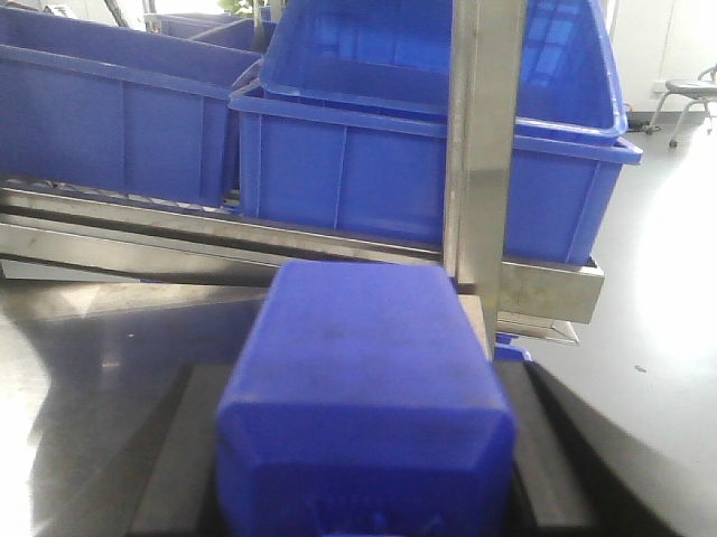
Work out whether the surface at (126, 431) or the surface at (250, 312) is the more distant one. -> the surface at (250, 312)
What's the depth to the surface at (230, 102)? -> about 25.0 in
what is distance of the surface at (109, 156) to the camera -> about 28.4 in
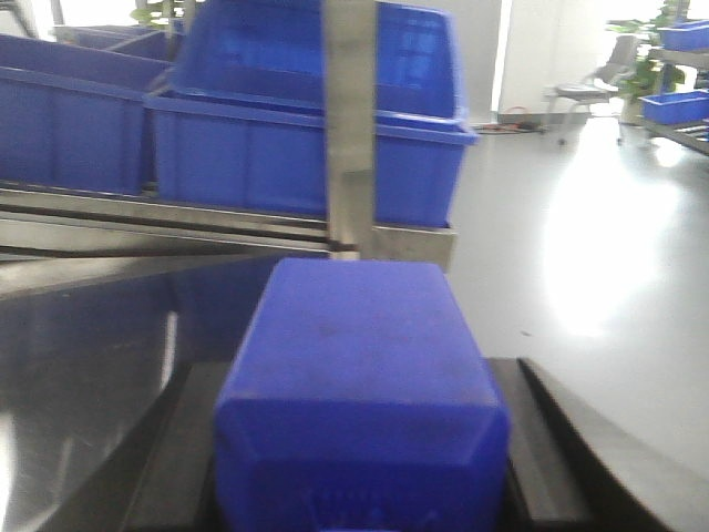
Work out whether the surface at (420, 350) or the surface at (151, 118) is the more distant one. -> the surface at (151, 118)
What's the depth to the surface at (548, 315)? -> about 79.6 in
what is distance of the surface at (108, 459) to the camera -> about 3.2 in
